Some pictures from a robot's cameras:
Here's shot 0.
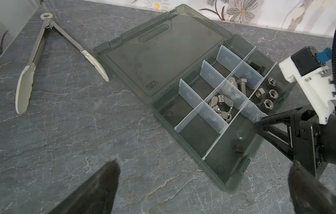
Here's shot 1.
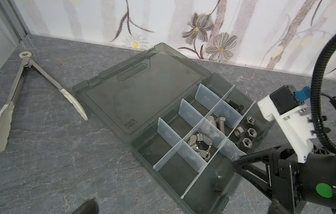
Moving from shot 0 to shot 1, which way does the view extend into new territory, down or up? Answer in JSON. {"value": "up"}
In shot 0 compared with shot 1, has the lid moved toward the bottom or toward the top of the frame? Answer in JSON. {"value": "toward the top"}
